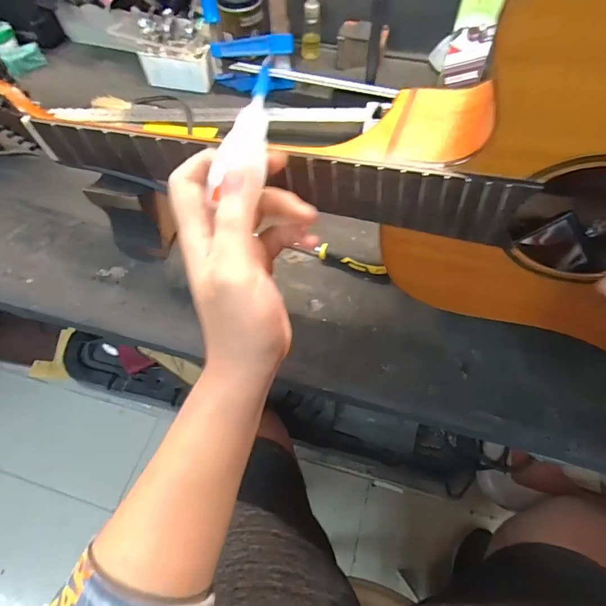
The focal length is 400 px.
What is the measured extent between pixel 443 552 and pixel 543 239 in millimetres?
859

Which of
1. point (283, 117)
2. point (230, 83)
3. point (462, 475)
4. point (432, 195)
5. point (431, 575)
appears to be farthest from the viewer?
point (431, 575)

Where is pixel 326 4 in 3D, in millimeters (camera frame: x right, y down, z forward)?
(37, -468, 628)

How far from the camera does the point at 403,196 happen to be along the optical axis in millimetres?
297

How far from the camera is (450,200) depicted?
0.937 feet

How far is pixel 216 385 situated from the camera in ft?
0.896

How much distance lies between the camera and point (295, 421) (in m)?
0.729

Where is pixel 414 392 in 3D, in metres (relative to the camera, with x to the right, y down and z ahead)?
(0.112, 0.090, 0.402)

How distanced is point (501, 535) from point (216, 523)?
0.492 meters

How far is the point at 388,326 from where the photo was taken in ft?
1.398

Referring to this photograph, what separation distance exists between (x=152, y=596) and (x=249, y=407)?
0.143m

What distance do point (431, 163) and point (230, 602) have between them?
1.600 ft

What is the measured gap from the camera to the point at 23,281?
0.463m

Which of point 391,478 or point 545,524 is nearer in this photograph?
point 545,524

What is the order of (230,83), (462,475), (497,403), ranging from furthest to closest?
1. (462,475)
2. (230,83)
3. (497,403)

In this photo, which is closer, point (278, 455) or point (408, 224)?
point (408, 224)

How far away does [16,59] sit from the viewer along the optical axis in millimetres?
658

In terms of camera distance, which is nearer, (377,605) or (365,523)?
(377,605)

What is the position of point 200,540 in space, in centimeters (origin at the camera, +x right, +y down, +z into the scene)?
(-7.7, 17.7, 29.9)

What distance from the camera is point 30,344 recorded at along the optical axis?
1.218m

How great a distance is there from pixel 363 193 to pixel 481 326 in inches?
7.82

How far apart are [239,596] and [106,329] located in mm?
329

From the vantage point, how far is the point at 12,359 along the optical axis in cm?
120.7
